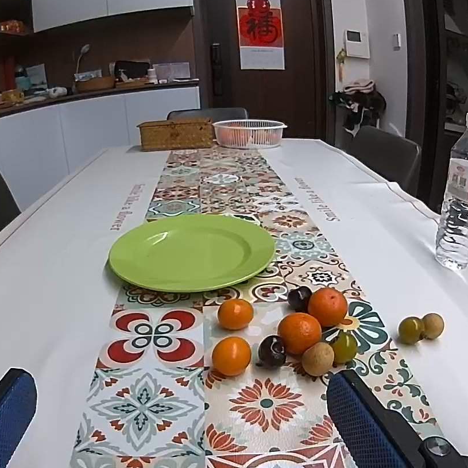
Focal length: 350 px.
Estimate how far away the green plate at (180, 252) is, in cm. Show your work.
True size ≈ 21.2 cm
Opposite edges: (109, 253), (273, 253)
Apparent size = 273 − 109 = 164 px
Depth = focal length × true size / apparent size = 350 × 21.2 / 164 = 45.2 cm
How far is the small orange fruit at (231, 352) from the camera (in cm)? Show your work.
True size ≈ 3.3 cm
Opposite edges: (231, 336), (231, 375)
Apparent size = 375 − 336 = 39 px
Depth = focal length × true size / apparent size = 350 × 3.3 / 39 = 29.6 cm
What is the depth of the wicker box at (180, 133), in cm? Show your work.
True size ≈ 25.1 cm
Opposite edges: (140, 136), (212, 132)
Apparent size = √((212 − 140)² + (136 − 132)²) = 72 px
Depth = focal length × true size / apparent size = 350 × 25.1 / 72 = 122.0 cm
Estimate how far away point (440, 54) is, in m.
1.314
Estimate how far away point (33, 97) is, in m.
1.989
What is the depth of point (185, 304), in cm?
38.9
